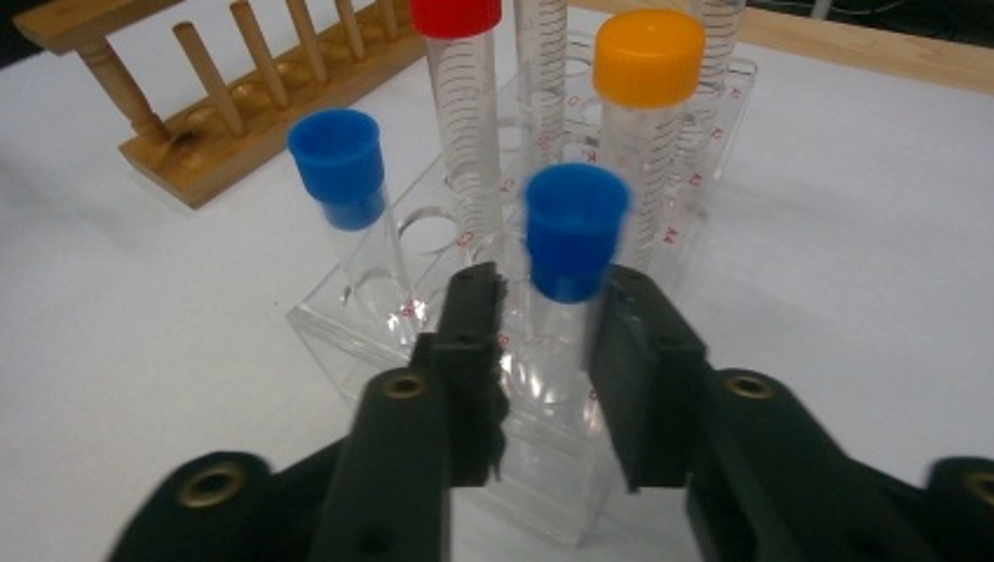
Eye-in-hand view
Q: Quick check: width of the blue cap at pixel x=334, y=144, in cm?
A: 1.5 centimeters
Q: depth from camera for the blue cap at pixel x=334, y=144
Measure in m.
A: 0.092 meters
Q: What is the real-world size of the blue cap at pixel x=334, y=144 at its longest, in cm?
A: 2.2 centimeters
